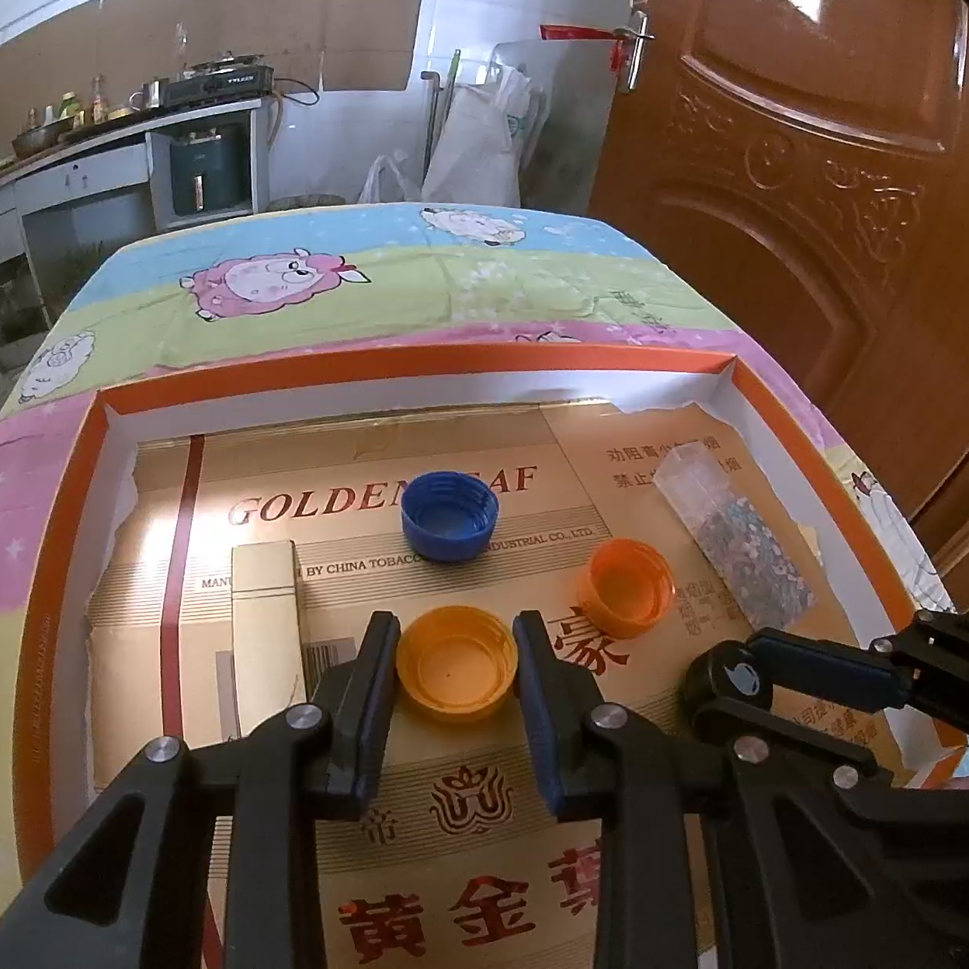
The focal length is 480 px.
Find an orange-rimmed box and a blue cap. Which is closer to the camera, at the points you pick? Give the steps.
Orange-rimmed box: pixel (74, 503), depth ≈ 12.1 cm
Blue cap: pixel (450, 515), depth ≈ 15.4 cm
Compare the depths: 12.1 < 15.4
Closer: orange-rimmed box
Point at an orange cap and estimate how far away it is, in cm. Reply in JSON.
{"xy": [627, 587], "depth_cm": 14.3}
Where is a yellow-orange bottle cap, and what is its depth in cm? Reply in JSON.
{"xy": [455, 665], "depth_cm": 12.2}
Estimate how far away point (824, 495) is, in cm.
17.0
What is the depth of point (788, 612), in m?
0.131
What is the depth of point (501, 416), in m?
0.200
